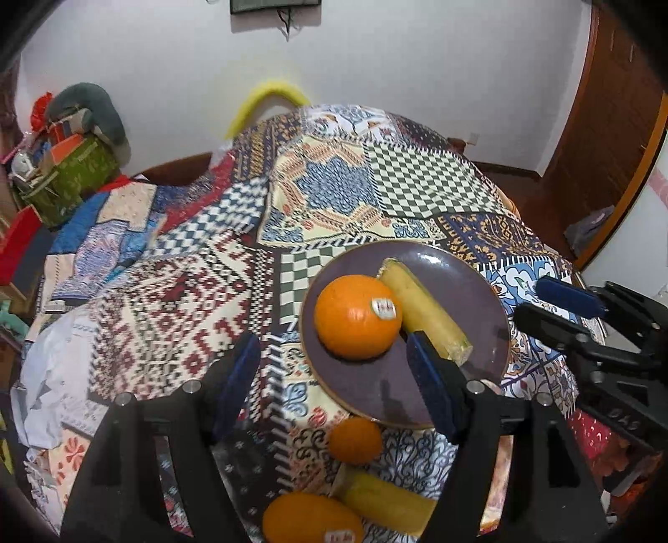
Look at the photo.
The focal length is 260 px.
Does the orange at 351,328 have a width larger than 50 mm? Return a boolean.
True

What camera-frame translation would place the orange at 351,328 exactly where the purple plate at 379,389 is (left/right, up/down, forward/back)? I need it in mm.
23 mm right / 51 mm down / 5 mm forward.

